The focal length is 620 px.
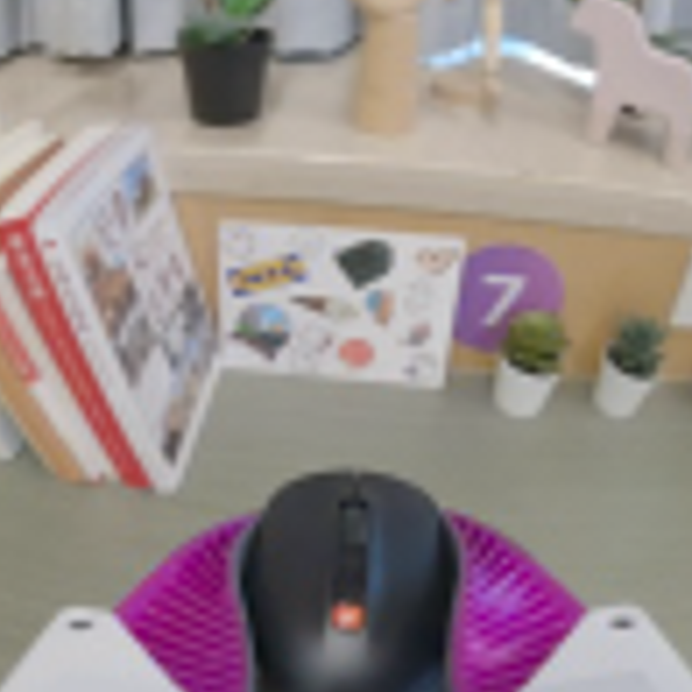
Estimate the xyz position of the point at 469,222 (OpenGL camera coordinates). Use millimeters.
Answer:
(105, 104, -511)

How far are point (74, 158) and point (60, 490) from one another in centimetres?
26.8

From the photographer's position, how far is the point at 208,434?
53.3cm

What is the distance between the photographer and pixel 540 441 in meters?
0.547

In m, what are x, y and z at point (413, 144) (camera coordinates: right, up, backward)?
(0.059, 0.173, -0.514)

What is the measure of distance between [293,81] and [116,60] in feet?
0.897

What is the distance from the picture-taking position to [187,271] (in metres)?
0.533

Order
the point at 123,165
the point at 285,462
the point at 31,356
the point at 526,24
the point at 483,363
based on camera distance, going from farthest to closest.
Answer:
the point at 526,24 → the point at 483,363 → the point at 285,462 → the point at 123,165 → the point at 31,356

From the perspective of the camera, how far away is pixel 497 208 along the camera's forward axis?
19.63 inches

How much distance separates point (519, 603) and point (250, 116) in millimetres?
503

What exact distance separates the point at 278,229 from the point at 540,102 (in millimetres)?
354

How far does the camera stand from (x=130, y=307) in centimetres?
42.9

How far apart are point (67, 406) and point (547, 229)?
416 millimetres

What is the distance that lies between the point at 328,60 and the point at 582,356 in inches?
18.59

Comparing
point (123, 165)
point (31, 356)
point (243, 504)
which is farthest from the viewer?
point (243, 504)

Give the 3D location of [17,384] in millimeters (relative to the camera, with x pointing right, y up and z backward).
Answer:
(-240, -33, -408)

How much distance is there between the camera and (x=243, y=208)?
20.23 inches

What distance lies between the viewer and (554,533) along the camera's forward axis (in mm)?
469

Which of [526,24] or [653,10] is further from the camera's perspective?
[526,24]

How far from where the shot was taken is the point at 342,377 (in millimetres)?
596

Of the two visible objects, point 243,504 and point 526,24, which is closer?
point 243,504

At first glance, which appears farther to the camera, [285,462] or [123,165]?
[285,462]

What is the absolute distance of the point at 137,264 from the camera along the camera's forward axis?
44.4cm
